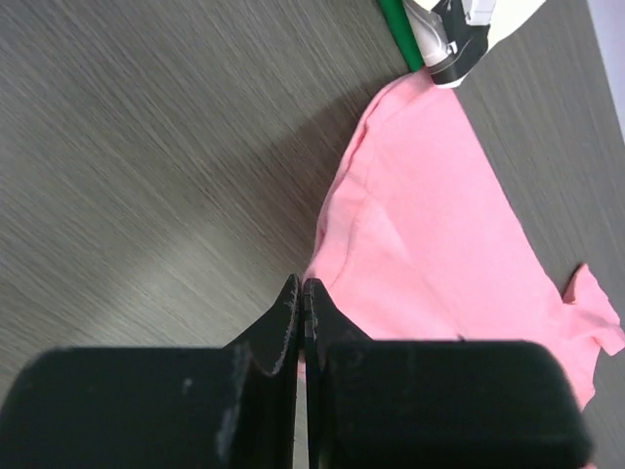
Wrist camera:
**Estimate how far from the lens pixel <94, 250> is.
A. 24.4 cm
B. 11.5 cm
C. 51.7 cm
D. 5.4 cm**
A. 24.4 cm

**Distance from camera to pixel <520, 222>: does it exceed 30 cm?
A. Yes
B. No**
A. Yes

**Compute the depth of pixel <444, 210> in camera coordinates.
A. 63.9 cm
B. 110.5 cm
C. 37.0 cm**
C. 37.0 cm

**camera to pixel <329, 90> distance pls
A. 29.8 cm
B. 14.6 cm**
A. 29.8 cm

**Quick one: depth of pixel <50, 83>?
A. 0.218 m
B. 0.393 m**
A. 0.218 m

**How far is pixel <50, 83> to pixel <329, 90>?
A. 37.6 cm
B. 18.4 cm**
B. 18.4 cm

